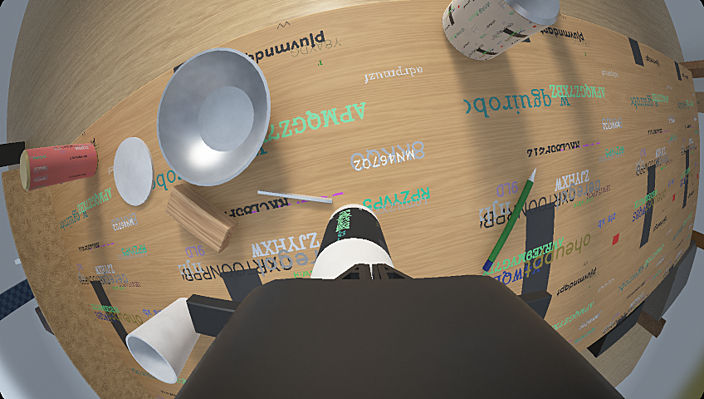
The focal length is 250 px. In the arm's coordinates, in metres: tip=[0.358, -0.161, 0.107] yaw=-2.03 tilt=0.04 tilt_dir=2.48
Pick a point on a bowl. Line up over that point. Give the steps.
Bowl: at (213, 116)
Where the gripper would land: (368, 251)
Error right in the picture ≈ -0.156 m
Error up in the picture ≈ 0.094 m
Picture right, in the arm's axes = (cos(yaw), sin(yaw)) = (cos(-2.03), sin(-2.03)) = (-0.443, -0.896)
Picture up, in the arm's axes = (-sin(yaw), cos(yaw)) = (0.896, -0.443)
Move = error right × picture right + error up × picture up = -0.156 × (-0.443, -0.896) + 0.094 × (0.896, -0.443) = (0.153, 0.098) m
Target = tip + move = (0.358, -0.161) + (0.153, 0.098) = (0.511, -0.063) m
Distance to move = √(0.153² + 0.098²) = 0.182 m
Lined up before moving (within 0.02 m)? 0.182 ≥ 0.02, so no
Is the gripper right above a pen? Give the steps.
Pen: at (510, 223)
Where the gripper would land: (368, 251)
Error right in the picture ≈ 0.171 m
Error up in the picture ≈ -0.018 m (as if seen from straight overhead; perspective puts the point's pixel above the landing spot)
Picture right, in the arm's axes = (cos(yaw), sin(yaw)) = (cos(-2.03), sin(-2.03)) = (-0.443, -0.896)
Picture up, in the arm's axes = (-sin(yaw), cos(yaw)) = (0.896, -0.443)
Move = error right × picture right + error up × picture up = 0.171 × (-0.443, -0.896) + (-0.018) × (0.896, -0.443) = (-0.092, -0.145) m
Target = tip + move = (0.358, -0.161) + (-0.092, -0.145) = (0.266, -0.306) m
Distance to move = √((-0.092)² + (-0.145)²) = 0.172 m
Lined up (within 0.02 m)? 0.172 ≥ 0.02, so no
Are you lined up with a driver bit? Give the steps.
Driver bit: at (295, 196)
Where the gripper would land: (368, 251)
Error right in the picture ≈ -0.065 m
Error up in the picture ≈ 0.009 m
Picture right, in the arm's axes = (cos(yaw), sin(yaw)) = (cos(-2.03), sin(-2.03)) = (-0.443, -0.896)
Picture up, in the arm's axes = (-sin(yaw), cos(yaw)) = (0.896, -0.443)
Move = error right × picture right + error up × picture up = -0.065 × (-0.443, -0.896) + 0.009 × (0.896, -0.443) = (0.037, 0.054) m
Target = tip + move = (0.358, -0.161) + (0.037, 0.054) = (0.395, -0.107) m
Distance to move = √(0.037² + 0.054²) = 0.065 m
Lined up (within 0.02 m)? 0.065 ≥ 0.02, so no
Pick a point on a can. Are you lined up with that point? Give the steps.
Can: at (496, 24)
Where the gripper would land: (368, 251)
Error right in the picture ≈ 0.103 m
Error up in the picture ≈ 0.162 m
Picture right, in the arm's axes = (cos(yaw), sin(yaw)) = (cos(-2.03), sin(-2.03)) = (-0.443, -0.896)
Picture up, in the arm's axes = (-sin(yaw), cos(yaw)) = (0.896, -0.443)
Move = error right × picture right + error up × picture up = 0.103 × (-0.443, -0.896) + 0.162 × (0.896, -0.443) = (0.100, -0.164) m
Target = tip + move = (0.358, -0.161) + (0.100, -0.164) = (0.458, -0.325) m
Distance to move = √(0.100² + (-0.164)²) = 0.192 m
Lined up (within 0.02 m)? 0.192 ≥ 0.02, so no
